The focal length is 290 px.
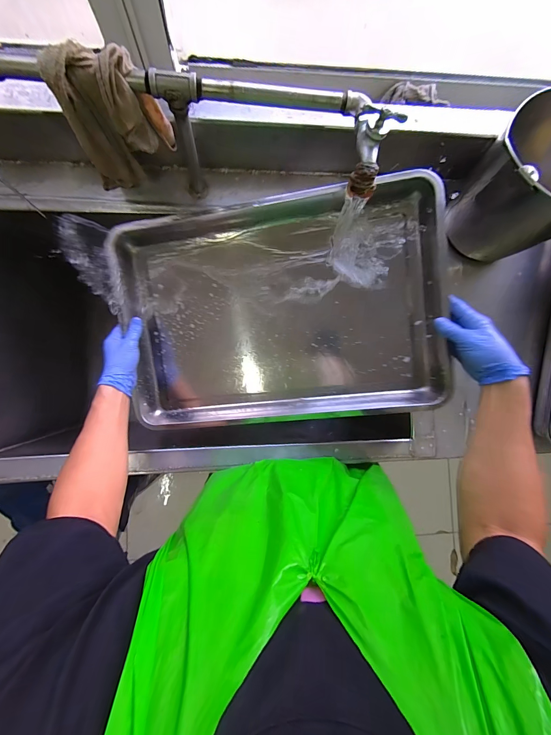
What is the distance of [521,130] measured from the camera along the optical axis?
48.4cm

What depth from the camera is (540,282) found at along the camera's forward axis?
2.136ft

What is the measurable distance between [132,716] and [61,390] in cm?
80.3

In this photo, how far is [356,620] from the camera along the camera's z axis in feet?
0.661

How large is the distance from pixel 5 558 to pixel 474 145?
91.2cm

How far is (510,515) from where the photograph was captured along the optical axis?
0.362m

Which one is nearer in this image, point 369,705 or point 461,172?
point 369,705

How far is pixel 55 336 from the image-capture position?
72.7 cm

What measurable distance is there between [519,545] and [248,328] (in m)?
0.499

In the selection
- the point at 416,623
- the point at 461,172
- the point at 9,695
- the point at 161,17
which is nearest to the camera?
the point at 9,695

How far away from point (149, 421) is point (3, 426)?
0.979ft

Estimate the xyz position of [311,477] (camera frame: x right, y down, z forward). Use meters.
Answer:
(0.051, 0.157, 0.418)

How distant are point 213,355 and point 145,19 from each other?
0.532 meters

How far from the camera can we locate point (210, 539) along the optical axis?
26.5 cm

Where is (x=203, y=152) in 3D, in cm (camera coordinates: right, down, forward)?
(-13.1, -39.3, 52.5)

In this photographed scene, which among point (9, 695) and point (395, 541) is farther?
point (395, 541)

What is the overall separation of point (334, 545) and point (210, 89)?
0.547 metres

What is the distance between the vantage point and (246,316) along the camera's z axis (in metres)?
0.575

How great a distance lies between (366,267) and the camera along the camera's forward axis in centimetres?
52.9

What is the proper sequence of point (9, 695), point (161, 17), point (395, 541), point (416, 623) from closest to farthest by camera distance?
point (9, 695) → point (416, 623) → point (395, 541) → point (161, 17)

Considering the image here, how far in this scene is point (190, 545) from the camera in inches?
10.20

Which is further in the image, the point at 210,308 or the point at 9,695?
the point at 210,308

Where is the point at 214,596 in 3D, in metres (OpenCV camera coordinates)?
(-0.043, 0.162, 0.207)
